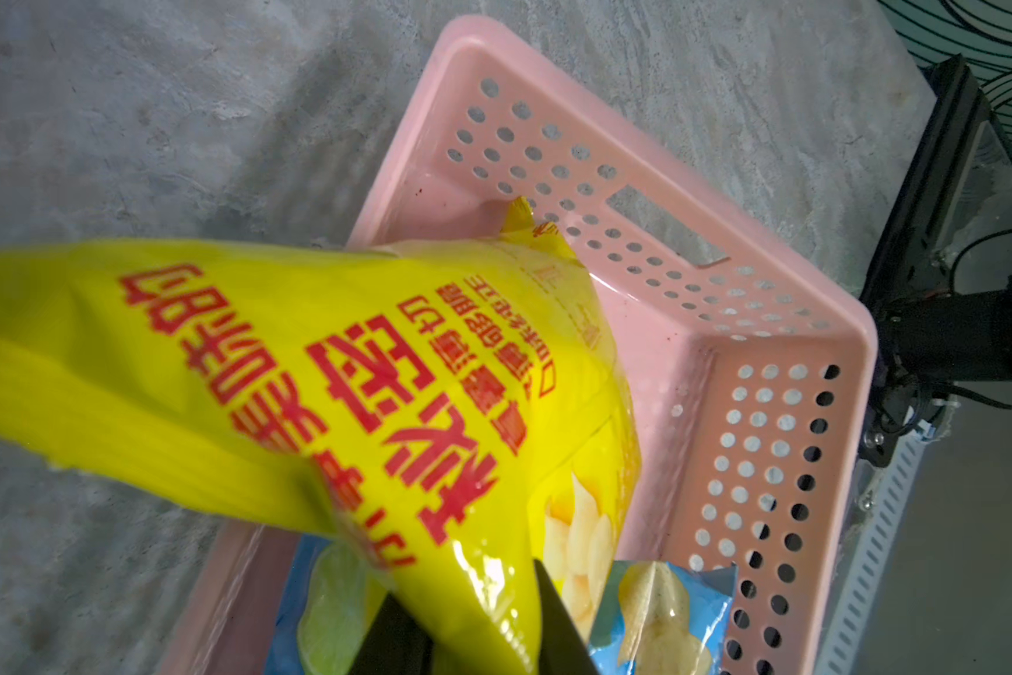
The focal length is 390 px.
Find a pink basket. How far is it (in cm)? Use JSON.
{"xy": [744, 339], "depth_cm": 25.3}
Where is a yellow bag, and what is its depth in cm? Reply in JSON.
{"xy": [211, 373], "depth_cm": 5.5}
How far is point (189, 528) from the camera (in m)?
0.173
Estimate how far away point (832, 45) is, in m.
0.343
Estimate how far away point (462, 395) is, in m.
0.069
